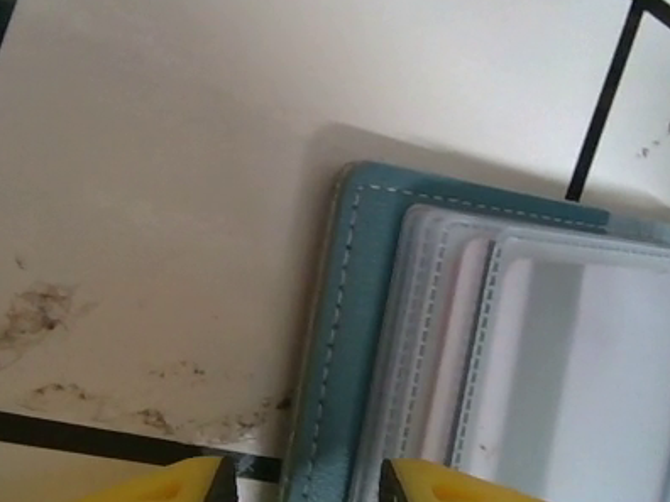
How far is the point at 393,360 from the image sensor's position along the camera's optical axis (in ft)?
0.34

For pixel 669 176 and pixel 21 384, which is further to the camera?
pixel 669 176

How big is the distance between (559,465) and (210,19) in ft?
0.32

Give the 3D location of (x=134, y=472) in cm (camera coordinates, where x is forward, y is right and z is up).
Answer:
(9.4, -2.9, -3.2)

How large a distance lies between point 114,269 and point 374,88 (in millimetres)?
47

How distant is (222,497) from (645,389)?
0.10 meters

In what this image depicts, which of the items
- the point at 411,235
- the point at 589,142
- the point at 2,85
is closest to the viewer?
the point at 2,85

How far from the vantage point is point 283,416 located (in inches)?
4.11

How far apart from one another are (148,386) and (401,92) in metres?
0.06

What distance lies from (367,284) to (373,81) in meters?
0.03

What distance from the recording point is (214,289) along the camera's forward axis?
0.313 ft

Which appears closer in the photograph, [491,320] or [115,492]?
[115,492]

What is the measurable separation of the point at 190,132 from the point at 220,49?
0.040ft

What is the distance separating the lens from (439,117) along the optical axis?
4.31 inches

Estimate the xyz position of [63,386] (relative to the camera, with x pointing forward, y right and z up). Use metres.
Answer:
(0.087, -0.036, -0.018)

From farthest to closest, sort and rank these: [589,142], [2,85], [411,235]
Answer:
[589,142] > [411,235] > [2,85]

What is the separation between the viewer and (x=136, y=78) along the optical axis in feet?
0.28

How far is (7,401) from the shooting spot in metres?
0.08

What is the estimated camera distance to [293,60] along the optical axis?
96 mm

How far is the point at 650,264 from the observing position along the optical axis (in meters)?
0.13

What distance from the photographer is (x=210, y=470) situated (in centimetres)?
8.4

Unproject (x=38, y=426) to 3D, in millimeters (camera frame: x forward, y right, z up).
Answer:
(86, -39, -23)

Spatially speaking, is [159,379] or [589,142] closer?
[159,379]
